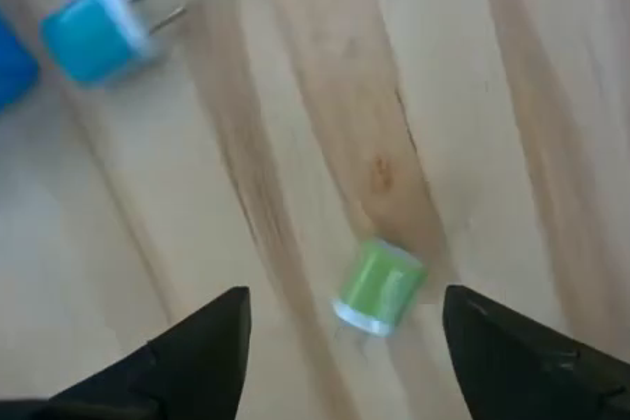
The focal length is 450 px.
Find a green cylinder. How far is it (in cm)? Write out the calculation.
Position in the image: (378, 286)
Edge pixels: (359, 328), (399, 249)
Apparent span = sqrt((399 - 359)**2 + (328 - 249)**2) = 89 px
Physical span ~ 4.1 cm
Distance = focal length * physical span / apparent span = 450 * 4.1 / 89 = 20.7 cm
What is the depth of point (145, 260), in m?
0.225
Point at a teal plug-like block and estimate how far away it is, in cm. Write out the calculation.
Position in the image: (103, 32)
Edge pixels: (57, 63), (137, 12)
Apparent span = sqrt((137 - 57)**2 + (63 - 12)**2) = 95 px
Physical span ~ 3.8 cm
Distance = focal length * physical span / apparent span = 450 * 3.8 / 95 = 18.0 cm
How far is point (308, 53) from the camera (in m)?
0.198
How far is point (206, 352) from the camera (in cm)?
7.2
